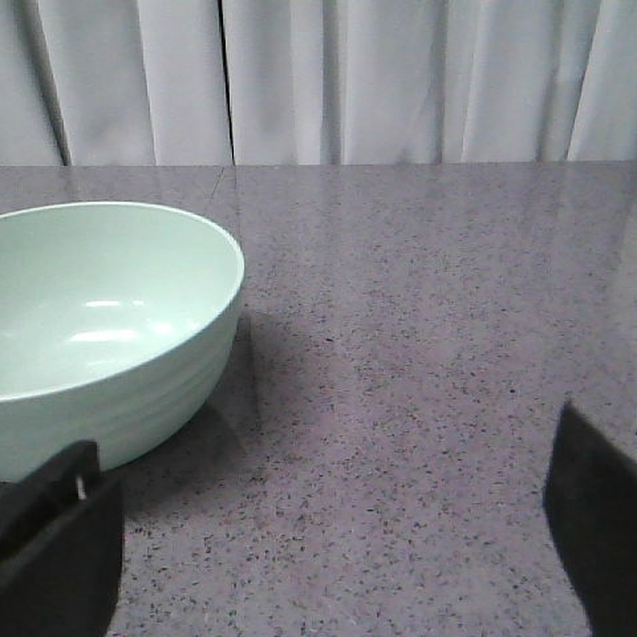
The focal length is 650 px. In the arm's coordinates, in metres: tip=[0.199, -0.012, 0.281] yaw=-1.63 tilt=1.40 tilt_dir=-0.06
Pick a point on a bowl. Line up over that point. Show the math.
Bowl: at (56, 325)
Going straight down, the gripper lands: below the picture
Gap right in the picture ≈ -0.180 m
Gap up in the picture ≈ 0.277 m
Picture right, in the arm's axes = (cos(yaw), sin(yaw)) = (cos(-1.63), sin(-1.63)) = (-0.059, -0.998)
Picture up, in the arm's axes = (-sin(yaw), cos(yaw)) = (0.998, -0.059)
Move = gap right × picture right + gap up × picture up = -0.180 × (-0.059, -0.998) + 0.277 × (0.998, -0.059) = (0.287, 0.163) m
Goal = tip + move = (0.199, -0.012) + (0.287, 0.163) = (0.486, 0.151) m
Length of the move = √(0.287² + 0.163²) = 0.330 m
Already lined up (within 0.02 m)? 0.330 ≥ 0.02, so no
